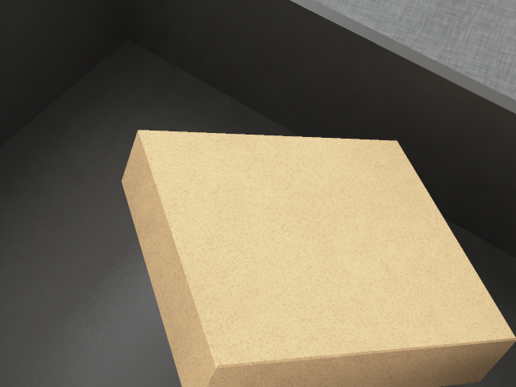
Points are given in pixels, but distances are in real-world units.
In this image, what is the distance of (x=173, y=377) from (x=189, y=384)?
0.143 metres

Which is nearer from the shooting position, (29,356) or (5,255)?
(29,356)

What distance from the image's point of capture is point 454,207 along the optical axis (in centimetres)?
55.3

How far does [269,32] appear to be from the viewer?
0.548 metres

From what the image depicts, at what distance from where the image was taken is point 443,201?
55.5 cm

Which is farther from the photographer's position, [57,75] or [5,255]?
[57,75]

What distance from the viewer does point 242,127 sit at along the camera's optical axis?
0.609 metres

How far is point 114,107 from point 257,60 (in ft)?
0.377

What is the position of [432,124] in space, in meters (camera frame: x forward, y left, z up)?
(0.512, -0.105, 0.042)

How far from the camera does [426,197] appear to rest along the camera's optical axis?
1.507ft

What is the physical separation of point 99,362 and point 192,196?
0.155 metres

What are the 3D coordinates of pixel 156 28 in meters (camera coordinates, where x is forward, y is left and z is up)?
(0.624, 0.074, 0.121)

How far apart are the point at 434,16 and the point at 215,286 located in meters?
0.405

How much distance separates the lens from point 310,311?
1.216 ft

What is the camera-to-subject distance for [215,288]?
0.362 m

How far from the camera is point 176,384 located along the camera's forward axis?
493 millimetres
